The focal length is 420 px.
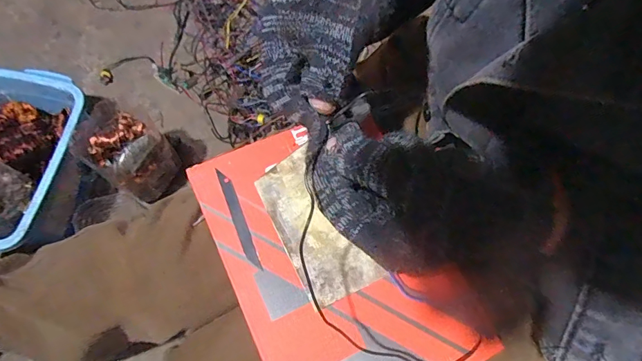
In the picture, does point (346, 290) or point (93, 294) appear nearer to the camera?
point (346, 290)

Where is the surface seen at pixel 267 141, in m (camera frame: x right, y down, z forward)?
(-0.041, -0.030, 0.324)

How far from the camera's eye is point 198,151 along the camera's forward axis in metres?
0.800

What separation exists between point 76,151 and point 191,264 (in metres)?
0.392

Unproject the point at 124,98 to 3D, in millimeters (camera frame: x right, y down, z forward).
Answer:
(-375, -156, 798)

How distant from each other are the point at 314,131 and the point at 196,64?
0.660m

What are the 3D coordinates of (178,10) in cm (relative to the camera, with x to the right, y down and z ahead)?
(-29.2, -34.9, 86.1)

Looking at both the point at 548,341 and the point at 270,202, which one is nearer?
the point at 548,341

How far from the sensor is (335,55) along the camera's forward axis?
0.236m

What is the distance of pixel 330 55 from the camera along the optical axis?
0.236 metres

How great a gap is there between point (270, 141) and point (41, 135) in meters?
0.538

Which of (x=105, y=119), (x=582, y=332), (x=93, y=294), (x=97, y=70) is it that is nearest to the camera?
(x=582, y=332)

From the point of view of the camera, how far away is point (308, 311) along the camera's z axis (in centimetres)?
28.2

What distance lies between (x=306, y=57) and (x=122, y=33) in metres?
0.762

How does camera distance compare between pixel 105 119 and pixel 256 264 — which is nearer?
pixel 256 264

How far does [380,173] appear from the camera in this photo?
21.7 centimetres

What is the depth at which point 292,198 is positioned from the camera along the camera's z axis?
12.21 inches

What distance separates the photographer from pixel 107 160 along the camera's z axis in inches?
24.70

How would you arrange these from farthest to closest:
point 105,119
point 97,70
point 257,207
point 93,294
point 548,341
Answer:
point 97,70
point 105,119
point 93,294
point 257,207
point 548,341

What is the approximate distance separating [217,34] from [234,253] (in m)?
0.651

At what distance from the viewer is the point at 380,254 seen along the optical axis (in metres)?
0.227

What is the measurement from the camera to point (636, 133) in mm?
194

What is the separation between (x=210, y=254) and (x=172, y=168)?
0.443 m
